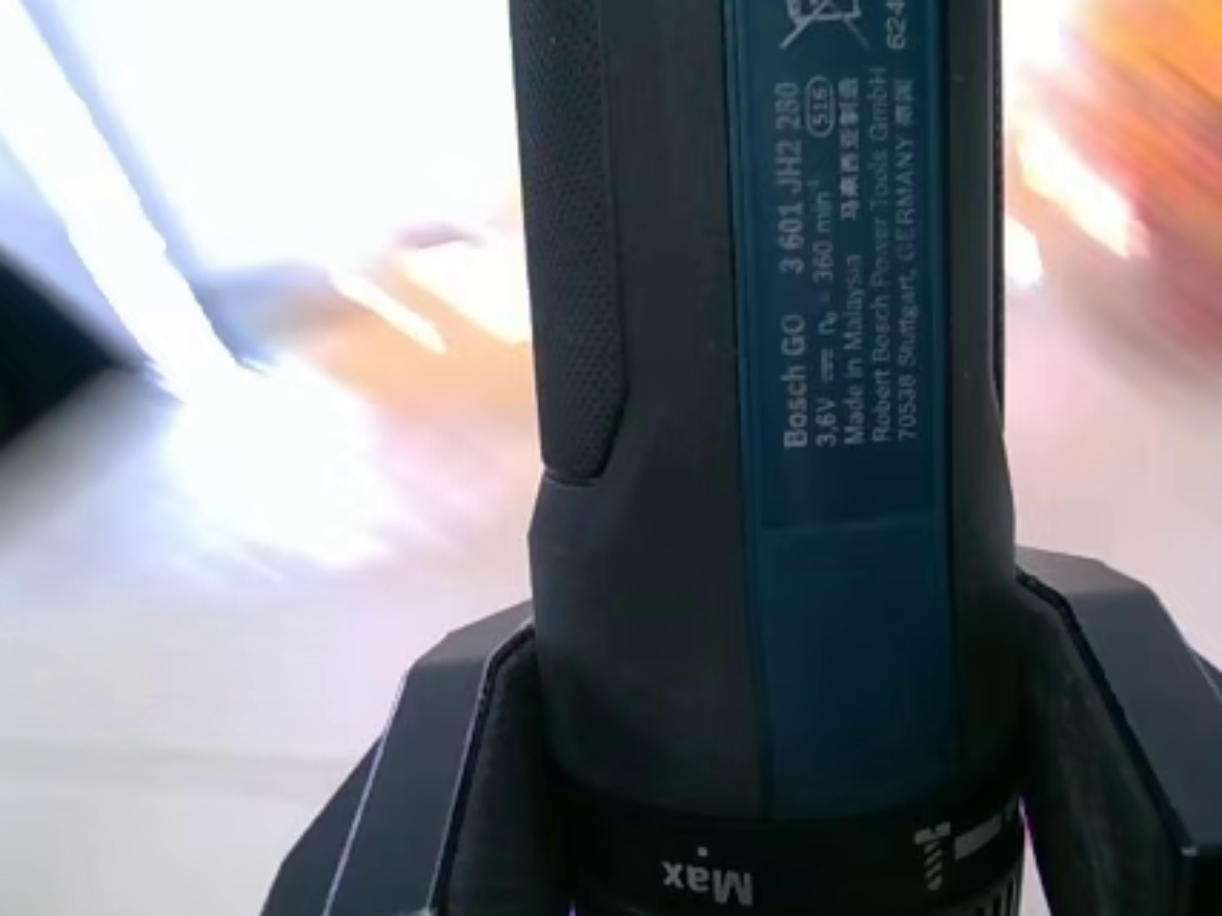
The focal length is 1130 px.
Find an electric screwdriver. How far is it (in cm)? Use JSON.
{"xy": [771, 542], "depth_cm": 7.0}
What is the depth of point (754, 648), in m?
0.072
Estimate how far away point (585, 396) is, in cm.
7.2
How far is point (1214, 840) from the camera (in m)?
0.061
